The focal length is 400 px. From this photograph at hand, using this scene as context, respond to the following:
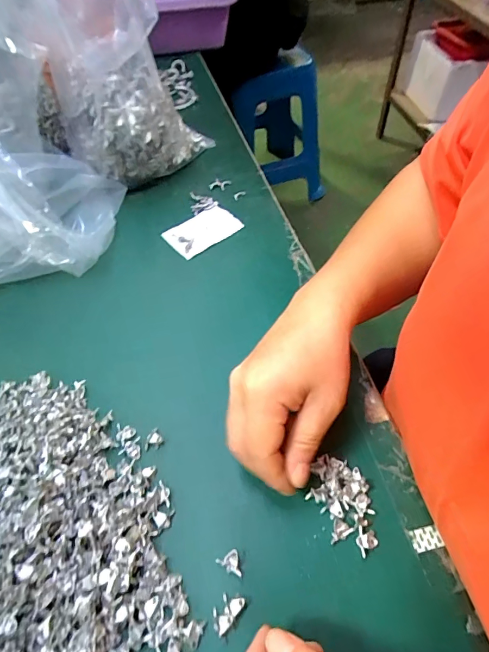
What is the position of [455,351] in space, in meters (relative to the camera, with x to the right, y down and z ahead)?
(0.108, 0.013, 0.203)

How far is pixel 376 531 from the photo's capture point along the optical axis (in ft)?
0.859

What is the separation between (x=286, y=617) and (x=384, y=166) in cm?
167.0

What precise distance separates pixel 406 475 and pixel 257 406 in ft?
0.440

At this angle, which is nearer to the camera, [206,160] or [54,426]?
[54,426]

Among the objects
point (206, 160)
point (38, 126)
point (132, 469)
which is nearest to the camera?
point (132, 469)

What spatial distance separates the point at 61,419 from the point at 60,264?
0.546 feet

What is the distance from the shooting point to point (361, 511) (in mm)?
267

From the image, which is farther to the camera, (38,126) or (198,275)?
(38,126)

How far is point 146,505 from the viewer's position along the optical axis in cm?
27.3

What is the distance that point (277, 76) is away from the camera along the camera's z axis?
43.27 inches

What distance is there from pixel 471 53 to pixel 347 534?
1.508 meters

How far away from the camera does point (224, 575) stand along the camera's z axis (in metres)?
0.255

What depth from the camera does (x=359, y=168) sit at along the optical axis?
62.51 inches

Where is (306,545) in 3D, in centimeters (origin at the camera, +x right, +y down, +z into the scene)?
(4.1, 14.5, 26.2)

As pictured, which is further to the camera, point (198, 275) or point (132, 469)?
point (198, 275)

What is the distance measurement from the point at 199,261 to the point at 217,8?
1.576ft

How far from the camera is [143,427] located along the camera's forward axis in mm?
314

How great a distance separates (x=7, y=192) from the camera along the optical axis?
370 mm

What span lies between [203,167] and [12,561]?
17.95 inches

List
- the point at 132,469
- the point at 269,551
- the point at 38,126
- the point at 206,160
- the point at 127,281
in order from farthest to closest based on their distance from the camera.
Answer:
the point at 206,160
the point at 38,126
the point at 127,281
the point at 132,469
the point at 269,551

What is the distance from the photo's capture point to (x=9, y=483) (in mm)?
272

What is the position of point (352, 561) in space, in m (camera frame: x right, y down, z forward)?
(0.069, 0.150, 0.253)
